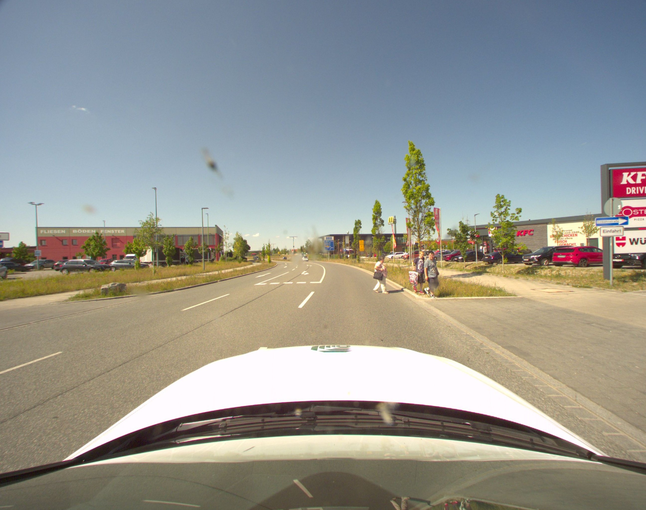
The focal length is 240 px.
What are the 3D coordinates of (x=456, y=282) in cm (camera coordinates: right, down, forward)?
(560, 123, 1048)

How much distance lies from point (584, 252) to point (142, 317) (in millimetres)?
26740

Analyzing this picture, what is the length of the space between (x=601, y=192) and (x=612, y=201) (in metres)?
0.46

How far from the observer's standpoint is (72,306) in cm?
902

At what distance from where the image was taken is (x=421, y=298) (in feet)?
25.7

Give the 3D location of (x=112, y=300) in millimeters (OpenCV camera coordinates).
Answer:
(-8921, 1929, 10016)

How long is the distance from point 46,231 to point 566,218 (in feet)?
399

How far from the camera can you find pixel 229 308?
712 centimetres

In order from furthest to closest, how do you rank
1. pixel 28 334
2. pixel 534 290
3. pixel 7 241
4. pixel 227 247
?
pixel 227 247 > pixel 7 241 > pixel 534 290 > pixel 28 334

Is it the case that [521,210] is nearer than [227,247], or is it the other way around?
[521,210]

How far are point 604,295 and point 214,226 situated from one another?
270 ft

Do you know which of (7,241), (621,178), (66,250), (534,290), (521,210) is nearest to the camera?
(534,290)

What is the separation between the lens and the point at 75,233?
7001cm

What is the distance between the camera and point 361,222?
34.1 m

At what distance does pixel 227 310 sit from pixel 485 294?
7.89 meters

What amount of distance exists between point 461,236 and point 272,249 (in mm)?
38224

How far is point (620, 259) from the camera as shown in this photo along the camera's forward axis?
15.5 metres

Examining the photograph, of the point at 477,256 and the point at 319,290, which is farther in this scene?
the point at 477,256

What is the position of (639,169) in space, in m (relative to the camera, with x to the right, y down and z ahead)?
(11.80, -3.15, 9.14)

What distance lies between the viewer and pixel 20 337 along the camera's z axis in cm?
536

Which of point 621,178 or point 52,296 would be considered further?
point 52,296

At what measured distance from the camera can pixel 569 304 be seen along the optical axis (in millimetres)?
6109

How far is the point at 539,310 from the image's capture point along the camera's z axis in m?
5.74
